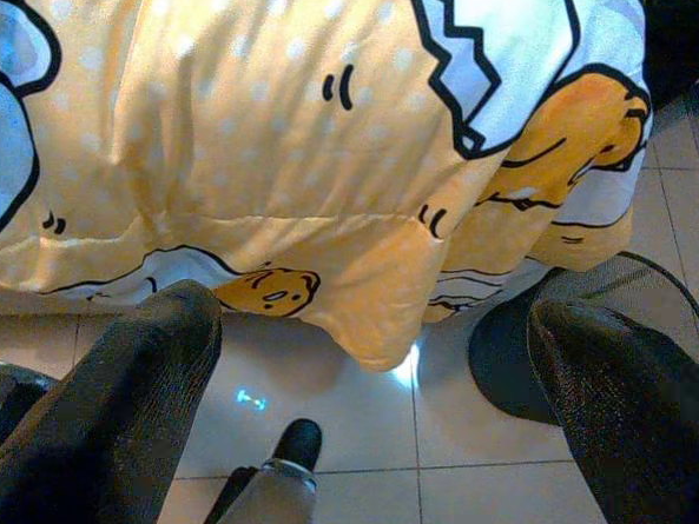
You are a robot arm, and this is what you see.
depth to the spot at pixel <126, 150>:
0.269 m
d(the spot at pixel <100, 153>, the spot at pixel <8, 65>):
0.057 m
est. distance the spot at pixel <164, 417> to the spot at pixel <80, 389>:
0.015 m
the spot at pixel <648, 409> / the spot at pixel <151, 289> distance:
0.449 m
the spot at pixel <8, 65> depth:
0.239 m
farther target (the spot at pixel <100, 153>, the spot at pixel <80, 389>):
the spot at pixel <100, 153>
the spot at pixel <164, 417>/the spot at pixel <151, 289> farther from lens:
the spot at pixel <151, 289>
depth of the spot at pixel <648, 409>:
0.068 m
